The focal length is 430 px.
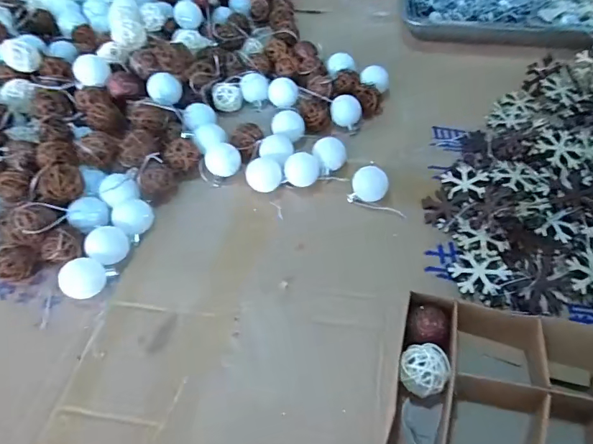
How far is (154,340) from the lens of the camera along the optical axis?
0.404 metres

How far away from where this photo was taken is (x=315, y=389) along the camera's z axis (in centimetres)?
35.8

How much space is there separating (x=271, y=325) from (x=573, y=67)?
504 millimetres

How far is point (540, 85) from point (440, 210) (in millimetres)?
246

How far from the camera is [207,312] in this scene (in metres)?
0.419

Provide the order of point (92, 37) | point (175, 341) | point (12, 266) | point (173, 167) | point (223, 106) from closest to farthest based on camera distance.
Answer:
point (175, 341) → point (12, 266) → point (173, 167) → point (223, 106) → point (92, 37)

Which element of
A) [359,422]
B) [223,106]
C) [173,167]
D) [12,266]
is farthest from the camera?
[223,106]

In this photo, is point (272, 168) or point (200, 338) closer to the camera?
point (200, 338)

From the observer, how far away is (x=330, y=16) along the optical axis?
73.1cm

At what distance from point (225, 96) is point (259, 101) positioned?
4.6cm

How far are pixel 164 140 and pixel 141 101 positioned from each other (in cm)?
5.2

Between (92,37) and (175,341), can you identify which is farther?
(92,37)

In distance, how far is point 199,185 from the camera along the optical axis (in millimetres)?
516

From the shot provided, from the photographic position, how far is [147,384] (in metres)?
0.380

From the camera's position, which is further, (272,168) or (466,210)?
(272,168)

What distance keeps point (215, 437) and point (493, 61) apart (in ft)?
1.801

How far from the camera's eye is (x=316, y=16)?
736 mm

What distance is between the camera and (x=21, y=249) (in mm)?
454

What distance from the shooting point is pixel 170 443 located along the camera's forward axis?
1.149 feet

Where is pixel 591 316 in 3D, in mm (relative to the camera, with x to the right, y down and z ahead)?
(280, 90, 377)

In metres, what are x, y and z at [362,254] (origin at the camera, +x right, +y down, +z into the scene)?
(0.070, 0.034, 0.440)

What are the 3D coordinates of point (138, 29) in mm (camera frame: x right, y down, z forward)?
(-203, -251, 583)

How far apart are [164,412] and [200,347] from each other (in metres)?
0.058
